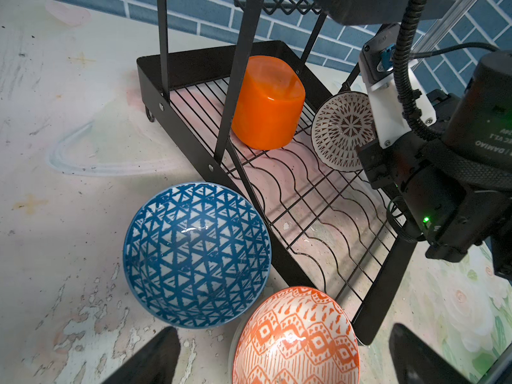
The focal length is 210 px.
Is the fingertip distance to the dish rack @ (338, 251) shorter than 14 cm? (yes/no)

No

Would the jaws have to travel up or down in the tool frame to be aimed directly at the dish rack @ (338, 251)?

Down

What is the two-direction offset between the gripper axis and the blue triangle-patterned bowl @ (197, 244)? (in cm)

Left by 8.6 cm and down by 4.4 cm

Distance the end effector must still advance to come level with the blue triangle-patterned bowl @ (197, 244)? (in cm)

12.6 cm

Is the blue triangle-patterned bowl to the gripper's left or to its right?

Left

